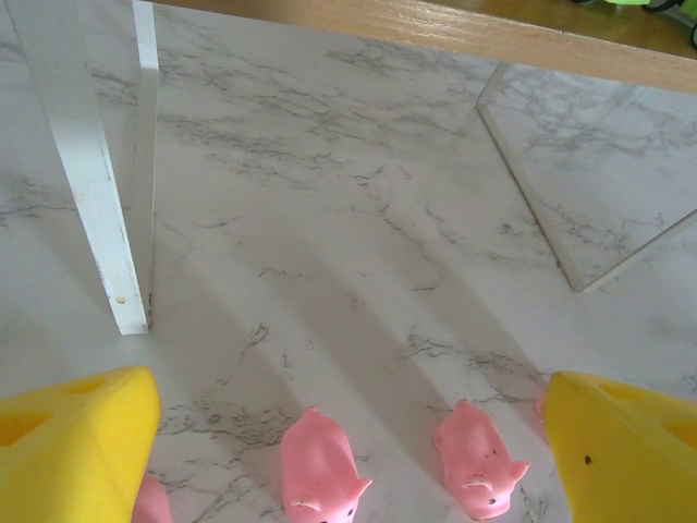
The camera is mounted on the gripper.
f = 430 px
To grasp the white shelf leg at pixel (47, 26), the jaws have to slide left.
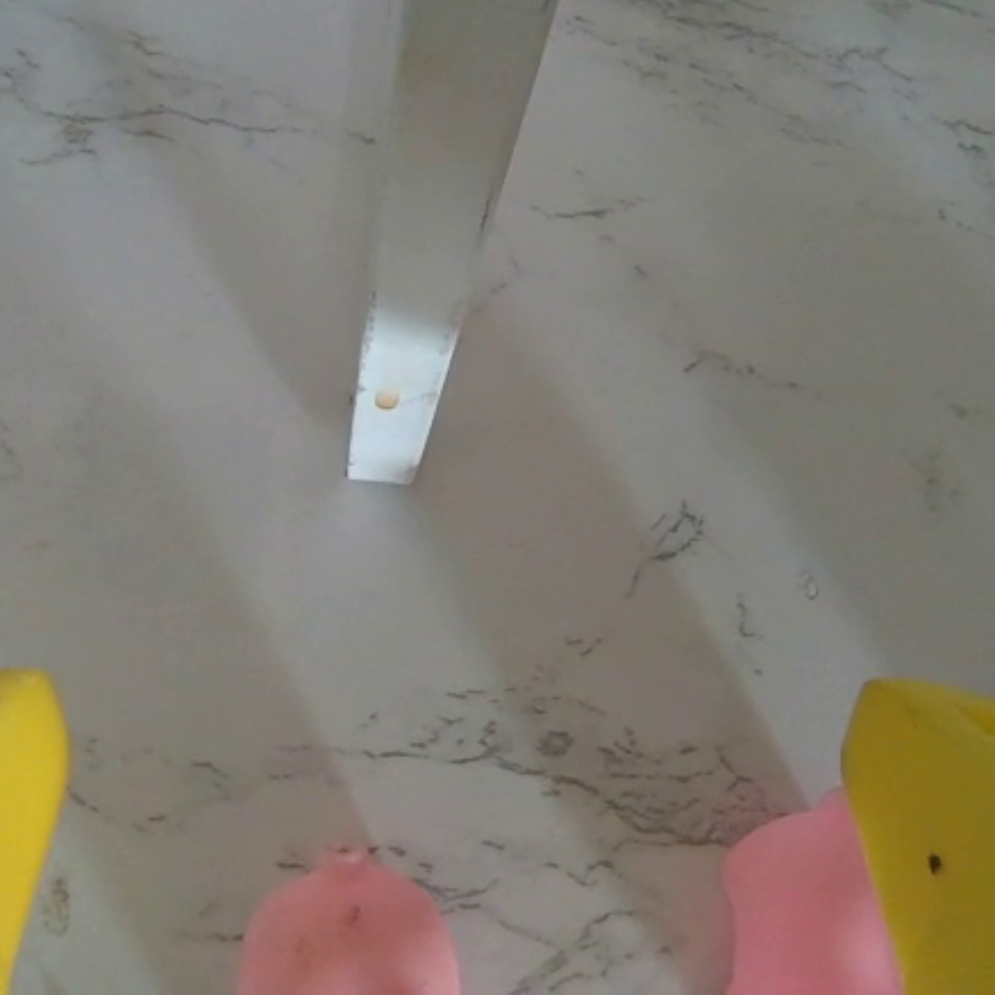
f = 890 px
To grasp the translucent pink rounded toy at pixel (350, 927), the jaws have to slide left.
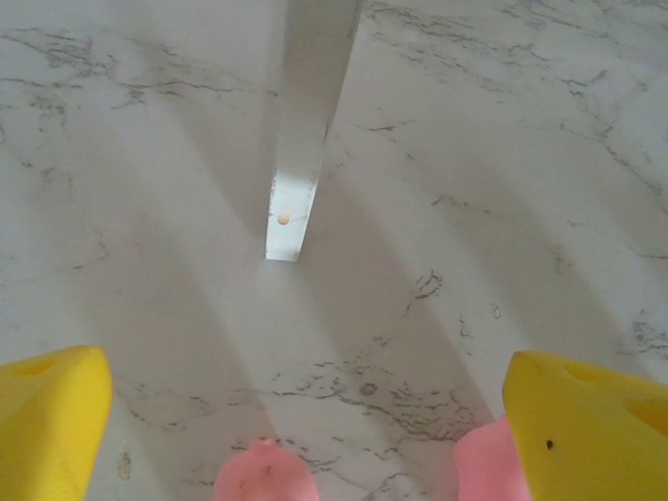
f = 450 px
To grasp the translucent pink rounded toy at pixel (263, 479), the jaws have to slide left.
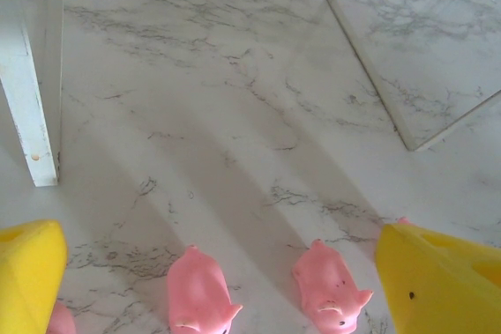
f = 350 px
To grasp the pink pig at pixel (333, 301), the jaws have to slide right.
